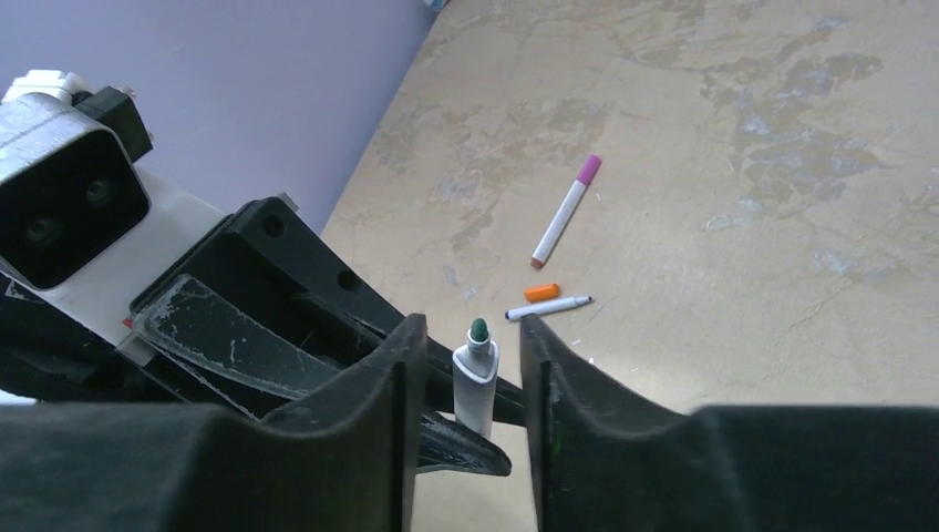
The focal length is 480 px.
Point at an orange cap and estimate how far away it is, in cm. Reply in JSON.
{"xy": [543, 293], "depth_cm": 44.0}
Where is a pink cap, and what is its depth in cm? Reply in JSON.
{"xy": [591, 165], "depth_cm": 46.4}
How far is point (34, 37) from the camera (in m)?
0.489
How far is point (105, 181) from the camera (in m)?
0.140
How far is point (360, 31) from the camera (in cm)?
73.6
